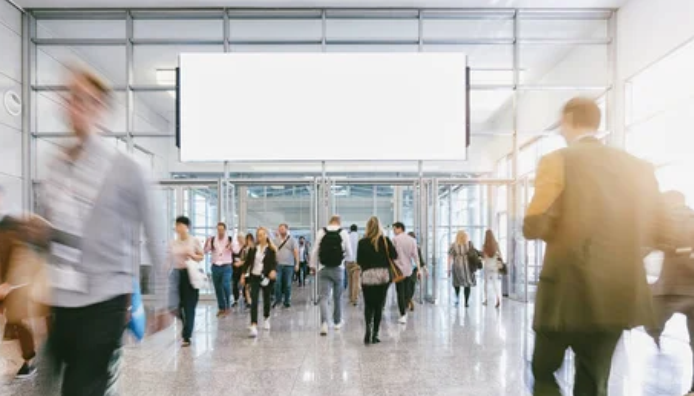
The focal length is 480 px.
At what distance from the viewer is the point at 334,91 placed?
476 inches

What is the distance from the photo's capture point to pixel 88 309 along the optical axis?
189 centimetres

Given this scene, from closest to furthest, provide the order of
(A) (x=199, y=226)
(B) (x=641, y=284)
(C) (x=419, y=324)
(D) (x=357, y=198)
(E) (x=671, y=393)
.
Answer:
(B) (x=641, y=284) < (E) (x=671, y=393) < (C) (x=419, y=324) < (A) (x=199, y=226) < (D) (x=357, y=198)

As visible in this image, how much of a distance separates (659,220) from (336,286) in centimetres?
524

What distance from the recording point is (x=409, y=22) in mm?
12497

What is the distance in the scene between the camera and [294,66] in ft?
39.9

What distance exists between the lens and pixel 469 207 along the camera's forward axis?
1871cm

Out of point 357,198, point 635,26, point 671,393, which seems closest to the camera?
point 671,393

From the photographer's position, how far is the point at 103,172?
200 centimetres

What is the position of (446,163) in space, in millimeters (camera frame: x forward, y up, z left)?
(13117, 934, -2733)

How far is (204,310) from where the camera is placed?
32.9 ft

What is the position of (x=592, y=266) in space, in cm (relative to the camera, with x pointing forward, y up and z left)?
(196, -28, -101)

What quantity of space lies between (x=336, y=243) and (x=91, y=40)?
385 inches

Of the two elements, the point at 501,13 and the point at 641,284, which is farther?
the point at 501,13

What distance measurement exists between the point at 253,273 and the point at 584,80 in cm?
1064

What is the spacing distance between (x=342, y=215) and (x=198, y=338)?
42.4 ft

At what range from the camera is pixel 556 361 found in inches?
82.7

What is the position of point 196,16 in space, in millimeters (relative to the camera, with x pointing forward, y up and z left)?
(12375, 4607, 3817)

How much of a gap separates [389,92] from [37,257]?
10.6m

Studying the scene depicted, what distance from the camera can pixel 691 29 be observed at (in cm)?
958

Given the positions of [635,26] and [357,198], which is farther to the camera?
[357,198]

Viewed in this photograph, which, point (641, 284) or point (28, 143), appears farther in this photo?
point (28, 143)

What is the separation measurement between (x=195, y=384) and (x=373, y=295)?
8.73 feet
